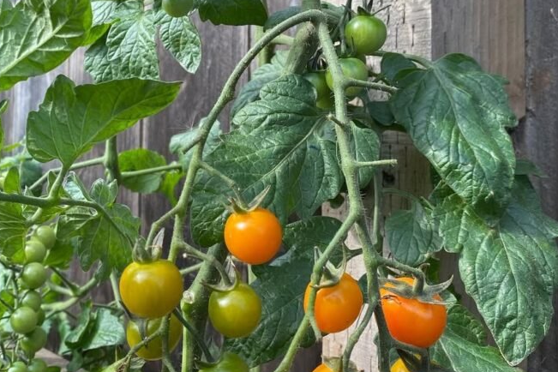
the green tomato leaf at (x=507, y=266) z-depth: 376 mm
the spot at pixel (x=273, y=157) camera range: 374 mm
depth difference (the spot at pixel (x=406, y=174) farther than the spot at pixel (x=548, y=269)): 90 mm
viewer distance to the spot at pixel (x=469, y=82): 406 mm
